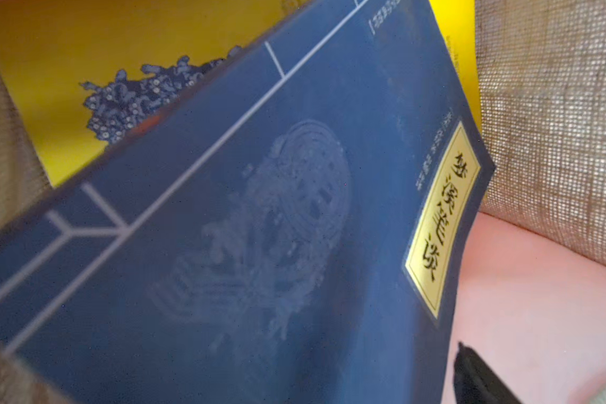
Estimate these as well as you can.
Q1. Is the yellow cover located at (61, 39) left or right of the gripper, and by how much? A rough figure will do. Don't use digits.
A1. Left ninety-one millimetres.

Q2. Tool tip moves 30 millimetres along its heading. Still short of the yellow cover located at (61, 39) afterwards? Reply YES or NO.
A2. YES.

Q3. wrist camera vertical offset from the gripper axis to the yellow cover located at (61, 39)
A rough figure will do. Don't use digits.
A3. Up seventy-one millimetres.

